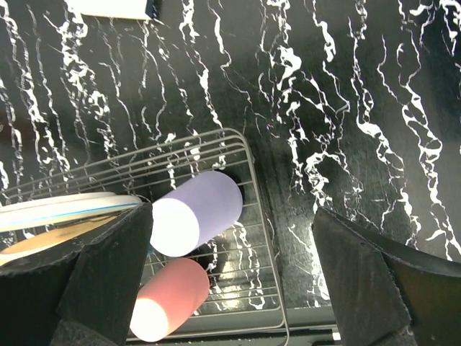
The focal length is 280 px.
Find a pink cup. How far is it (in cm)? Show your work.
Pixel: (169, 299)
Endpoints: (149, 281), (187, 319)
Span in pixels = √((187 − 149)² + (319 − 281)²) = 54 px
True span ≈ 6.7 cm
Distance = focal length × true span ÷ span in pixels = 280 × 6.7 ÷ 54 = 34.7 cm
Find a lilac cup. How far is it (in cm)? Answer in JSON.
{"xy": [194, 213], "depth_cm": 27.1}
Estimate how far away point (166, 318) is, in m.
0.314
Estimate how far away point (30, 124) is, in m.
0.500
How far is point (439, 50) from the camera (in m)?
0.340
